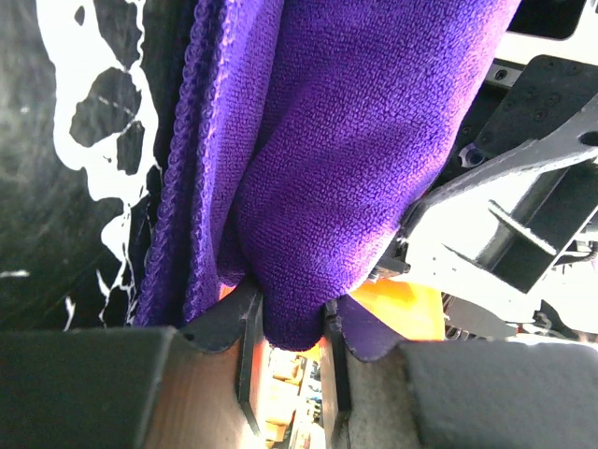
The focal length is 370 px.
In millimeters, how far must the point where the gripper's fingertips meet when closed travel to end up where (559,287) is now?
302

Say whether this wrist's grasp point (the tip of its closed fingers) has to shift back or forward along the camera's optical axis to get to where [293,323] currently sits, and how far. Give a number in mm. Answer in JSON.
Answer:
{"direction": "back", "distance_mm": 38}

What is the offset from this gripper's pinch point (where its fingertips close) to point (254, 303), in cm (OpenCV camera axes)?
(-1.1, 0.1, -4.9)

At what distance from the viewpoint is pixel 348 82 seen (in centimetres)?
9.6

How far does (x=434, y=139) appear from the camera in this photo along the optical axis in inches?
3.80

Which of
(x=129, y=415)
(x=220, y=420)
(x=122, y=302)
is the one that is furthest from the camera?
(x=122, y=302)

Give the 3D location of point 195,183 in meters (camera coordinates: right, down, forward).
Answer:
(-0.024, -0.010, 0.084)

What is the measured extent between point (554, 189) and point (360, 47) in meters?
0.109

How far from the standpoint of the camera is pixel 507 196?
12.8 cm

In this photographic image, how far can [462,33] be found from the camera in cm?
8.7

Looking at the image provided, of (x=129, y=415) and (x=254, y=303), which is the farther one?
(x=254, y=303)

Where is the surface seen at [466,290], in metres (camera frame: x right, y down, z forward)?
(0.207, 0.078, 0.451)

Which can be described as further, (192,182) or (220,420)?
(192,182)

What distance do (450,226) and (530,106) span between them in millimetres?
100

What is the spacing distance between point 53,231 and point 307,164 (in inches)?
2.55

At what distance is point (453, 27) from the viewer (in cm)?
8.7

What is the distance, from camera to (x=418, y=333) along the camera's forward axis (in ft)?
2.696

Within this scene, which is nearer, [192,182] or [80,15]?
[80,15]

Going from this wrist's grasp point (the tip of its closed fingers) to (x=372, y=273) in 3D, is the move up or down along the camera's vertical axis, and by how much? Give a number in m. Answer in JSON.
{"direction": "down", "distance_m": 0.032}

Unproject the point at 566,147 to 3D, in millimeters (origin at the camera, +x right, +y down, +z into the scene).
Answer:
(94, -28, 127)

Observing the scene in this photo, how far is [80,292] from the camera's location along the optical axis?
6.4cm

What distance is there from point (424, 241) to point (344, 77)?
0.052 m

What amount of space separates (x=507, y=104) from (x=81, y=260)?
0.191 m

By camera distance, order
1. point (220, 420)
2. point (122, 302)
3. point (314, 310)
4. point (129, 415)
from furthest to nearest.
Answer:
1. point (314, 310)
2. point (122, 302)
3. point (220, 420)
4. point (129, 415)

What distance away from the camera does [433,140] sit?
0.096m

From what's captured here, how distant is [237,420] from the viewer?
0.066 metres

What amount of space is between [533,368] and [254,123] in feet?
0.296
